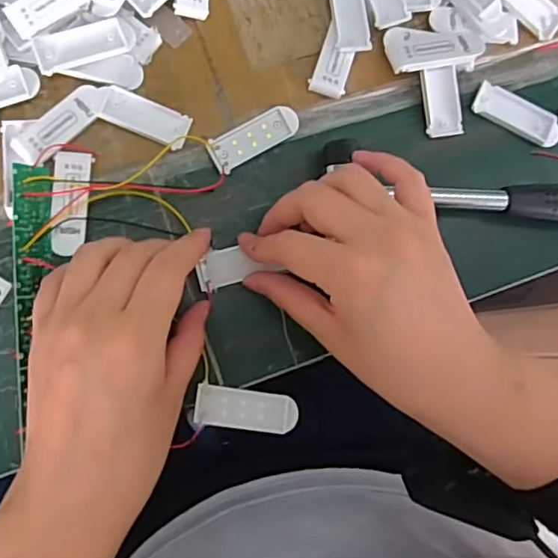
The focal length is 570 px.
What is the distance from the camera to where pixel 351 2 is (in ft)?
1.131

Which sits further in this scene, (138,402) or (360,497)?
(360,497)

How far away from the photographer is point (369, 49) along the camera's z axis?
344 millimetres

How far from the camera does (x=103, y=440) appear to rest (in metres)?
0.239

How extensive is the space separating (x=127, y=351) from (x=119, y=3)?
0.664 ft

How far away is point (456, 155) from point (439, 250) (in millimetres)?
103

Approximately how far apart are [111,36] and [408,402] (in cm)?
24.9

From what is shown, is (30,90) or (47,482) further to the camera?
(30,90)

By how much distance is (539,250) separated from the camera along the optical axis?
17.38 inches

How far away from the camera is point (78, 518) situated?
0.770 feet

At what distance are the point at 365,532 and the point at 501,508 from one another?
0.088 m

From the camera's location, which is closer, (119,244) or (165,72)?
(119,244)

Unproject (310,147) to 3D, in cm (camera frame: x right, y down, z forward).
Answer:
(1.8, -8.1, 34.5)

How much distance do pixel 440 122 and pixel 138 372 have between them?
9.47 inches

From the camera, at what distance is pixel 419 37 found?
1.163 feet

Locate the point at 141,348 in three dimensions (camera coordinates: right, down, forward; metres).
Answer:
(-0.059, 0.029, 0.241)

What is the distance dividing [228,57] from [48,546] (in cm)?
27.0

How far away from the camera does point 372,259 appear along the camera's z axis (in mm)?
264

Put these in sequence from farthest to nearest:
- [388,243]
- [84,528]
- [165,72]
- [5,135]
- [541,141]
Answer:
1. [541,141]
2. [165,72]
3. [5,135]
4. [388,243]
5. [84,528]

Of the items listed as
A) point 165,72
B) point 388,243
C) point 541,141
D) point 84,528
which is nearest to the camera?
point 84,528

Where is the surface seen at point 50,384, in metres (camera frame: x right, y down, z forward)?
(-0.102, 0.046, 0.248)

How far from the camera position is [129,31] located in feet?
1.018

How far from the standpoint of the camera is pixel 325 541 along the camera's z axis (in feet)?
1.165
